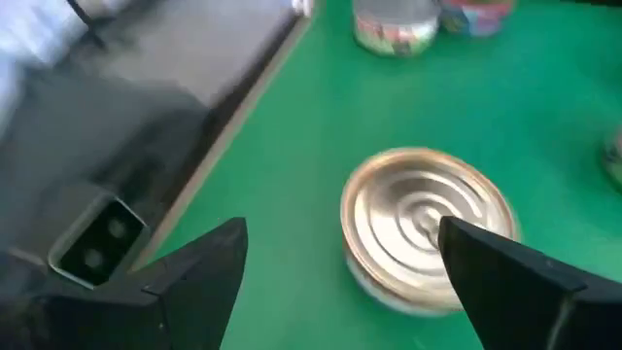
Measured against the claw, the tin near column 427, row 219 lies right.
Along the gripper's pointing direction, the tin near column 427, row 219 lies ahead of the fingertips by 4.0 cm.
